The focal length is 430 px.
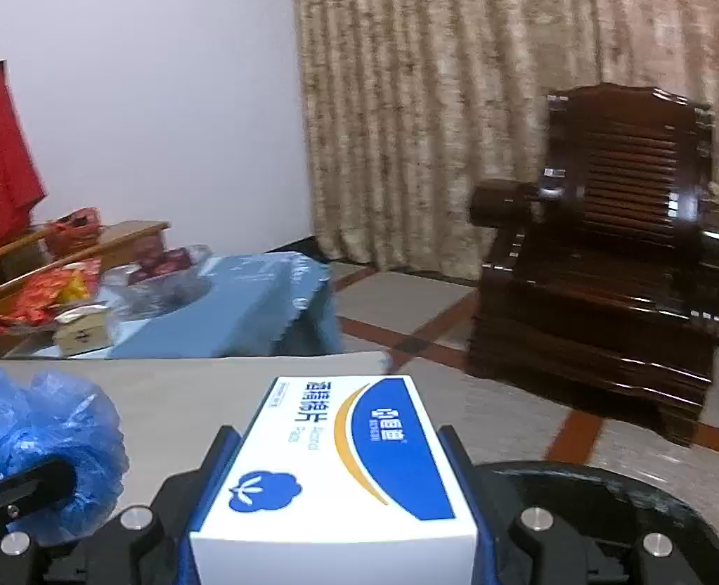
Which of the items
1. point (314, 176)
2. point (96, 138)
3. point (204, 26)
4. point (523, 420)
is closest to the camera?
point (523, 420)

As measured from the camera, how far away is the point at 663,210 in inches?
50.10

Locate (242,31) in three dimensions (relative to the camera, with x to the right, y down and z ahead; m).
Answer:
(-0.641, -1.518, 2.089)

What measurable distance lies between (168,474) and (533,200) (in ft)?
4.290

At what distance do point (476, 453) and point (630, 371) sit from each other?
48.7 cm

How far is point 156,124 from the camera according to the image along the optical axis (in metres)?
1.842

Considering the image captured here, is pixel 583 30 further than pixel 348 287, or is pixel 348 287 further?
pixel 348 287

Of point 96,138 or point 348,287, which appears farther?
point 348,287

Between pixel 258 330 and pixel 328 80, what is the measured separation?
2029mm

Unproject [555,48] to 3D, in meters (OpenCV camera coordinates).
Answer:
(0.845, -1.063, 1.495)

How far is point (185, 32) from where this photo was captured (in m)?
1.825

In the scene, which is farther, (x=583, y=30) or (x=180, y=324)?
(x=583, y=30)

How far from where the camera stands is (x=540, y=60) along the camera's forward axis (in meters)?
1.574

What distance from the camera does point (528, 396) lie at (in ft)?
4.086

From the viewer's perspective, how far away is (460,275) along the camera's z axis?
89.29 inches

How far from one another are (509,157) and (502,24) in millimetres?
650

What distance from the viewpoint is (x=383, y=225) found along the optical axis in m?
2.454

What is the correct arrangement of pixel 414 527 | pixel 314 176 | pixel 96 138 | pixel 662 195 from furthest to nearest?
pixel 314 176, pixel 96 138, pixel 662 195, pixel 414 527

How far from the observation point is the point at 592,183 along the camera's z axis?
1.460 metres

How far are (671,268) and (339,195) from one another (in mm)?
1888

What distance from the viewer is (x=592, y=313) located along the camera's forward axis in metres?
1.052

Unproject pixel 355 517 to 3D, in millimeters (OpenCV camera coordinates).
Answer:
(0, 43, 75)

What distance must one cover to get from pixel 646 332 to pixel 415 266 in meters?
1.548
